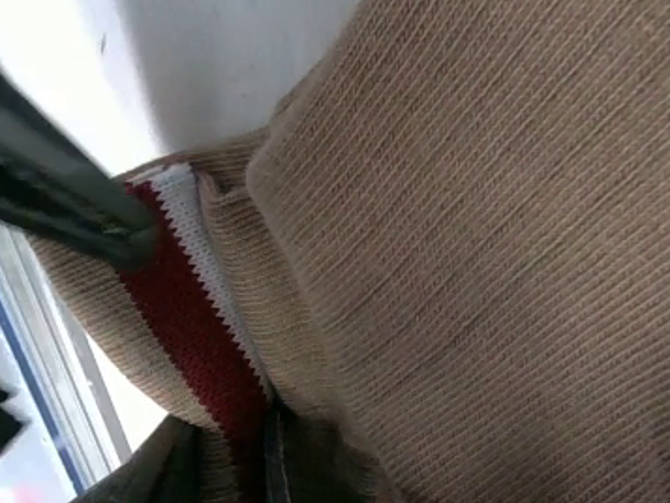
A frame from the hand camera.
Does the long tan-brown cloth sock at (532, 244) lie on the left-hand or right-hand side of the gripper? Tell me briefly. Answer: To grasp the long tan-brown cloth sock at (532, 244), the jaws have to slide right.
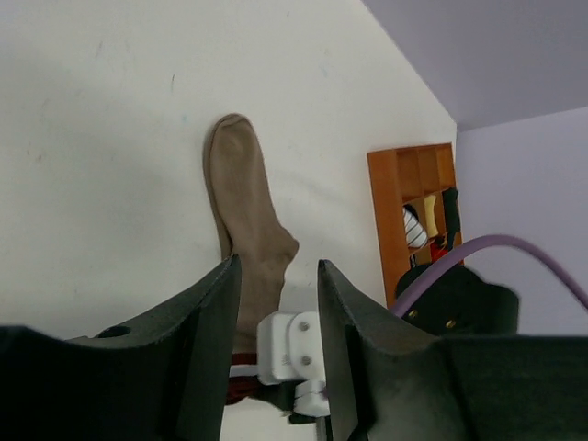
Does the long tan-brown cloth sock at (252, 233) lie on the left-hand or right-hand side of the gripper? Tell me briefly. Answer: To grasp the long tan-brown cloth sock at (252, 233), the jaws have to slide left.
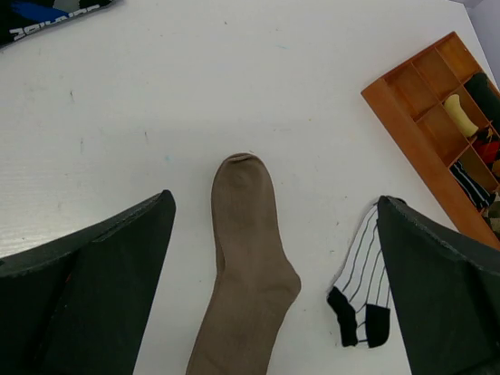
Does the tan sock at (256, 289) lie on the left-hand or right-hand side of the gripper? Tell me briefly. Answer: To grasp the tan sock at (256, 289), the jaws have to slide left.
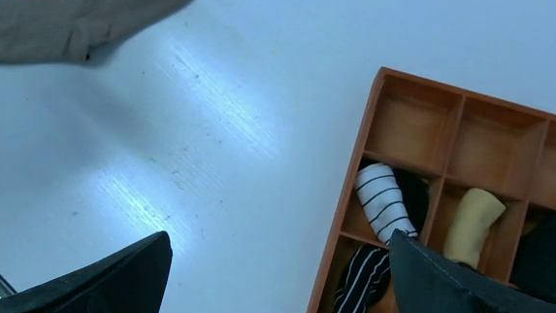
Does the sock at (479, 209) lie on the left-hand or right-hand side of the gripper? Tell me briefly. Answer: To grasp the sock at (479, 209), the jaws have to slide right.
